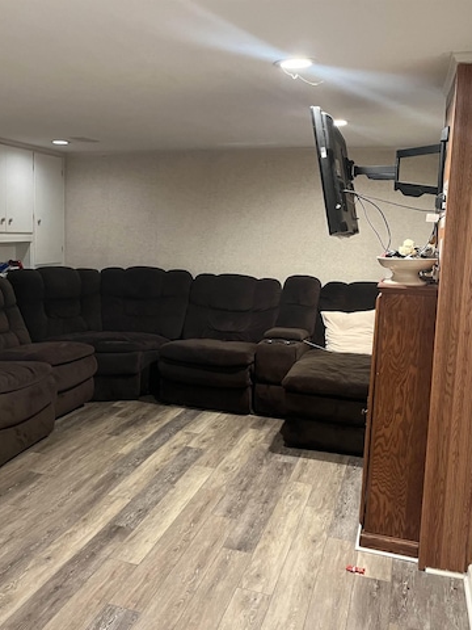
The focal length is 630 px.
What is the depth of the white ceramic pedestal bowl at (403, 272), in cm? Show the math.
Edge pixels: (376, 259), (436, 262)
Physical size ≈ 26.1 cm
Size in pixels = √((436 - 376)² + (262 - 259)²) = 60 px
Distance = focal length · physical size / size in pixels = 630 · 26.1 / 60 = 274.1 cm
